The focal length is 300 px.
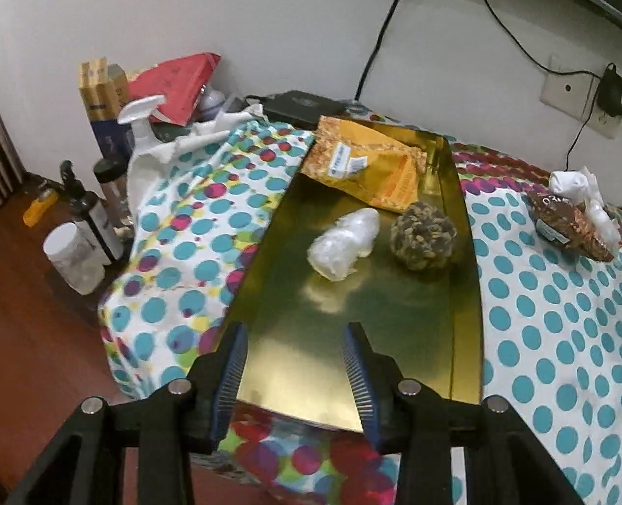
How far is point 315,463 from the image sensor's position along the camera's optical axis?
0.158 metres

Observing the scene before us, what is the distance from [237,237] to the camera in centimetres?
28.8

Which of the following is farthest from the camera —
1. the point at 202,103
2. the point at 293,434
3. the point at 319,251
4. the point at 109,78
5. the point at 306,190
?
the point at 202,103

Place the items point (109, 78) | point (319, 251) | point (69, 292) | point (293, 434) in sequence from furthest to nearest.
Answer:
point (69, 292) → point (109, 78) → point (319, 251) → point (293, 434)

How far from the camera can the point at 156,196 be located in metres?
0.354

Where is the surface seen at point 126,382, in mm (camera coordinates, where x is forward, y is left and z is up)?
(298, 226, -163)

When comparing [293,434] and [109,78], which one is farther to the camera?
[109,78]

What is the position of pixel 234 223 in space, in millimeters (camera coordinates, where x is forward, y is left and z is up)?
(300, 77, 29)

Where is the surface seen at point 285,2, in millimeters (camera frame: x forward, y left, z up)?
(383, 37, 427)

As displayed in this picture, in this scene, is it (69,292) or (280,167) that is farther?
(69,292)

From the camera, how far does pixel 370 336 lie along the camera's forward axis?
0.719ft

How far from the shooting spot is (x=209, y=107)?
0.510 metres

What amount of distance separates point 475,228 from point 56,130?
5.233 feet

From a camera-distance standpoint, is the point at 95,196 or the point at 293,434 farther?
the point at 95,196

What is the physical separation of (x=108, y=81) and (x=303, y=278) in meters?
0.442

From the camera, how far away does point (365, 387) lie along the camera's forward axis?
0.083 m

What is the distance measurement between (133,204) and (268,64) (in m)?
0.357

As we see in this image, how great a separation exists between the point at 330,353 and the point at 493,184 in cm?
33.2

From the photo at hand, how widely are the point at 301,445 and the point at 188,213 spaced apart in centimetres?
25.6

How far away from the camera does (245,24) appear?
43.3 cm

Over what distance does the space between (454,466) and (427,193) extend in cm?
28.5

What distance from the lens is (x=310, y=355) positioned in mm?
208

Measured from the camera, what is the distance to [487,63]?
341 millimetres
